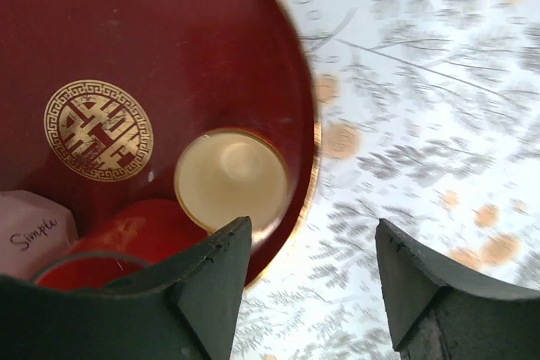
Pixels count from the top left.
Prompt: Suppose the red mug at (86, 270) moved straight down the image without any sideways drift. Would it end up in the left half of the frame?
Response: yes

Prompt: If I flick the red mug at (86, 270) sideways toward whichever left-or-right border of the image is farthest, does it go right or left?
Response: right

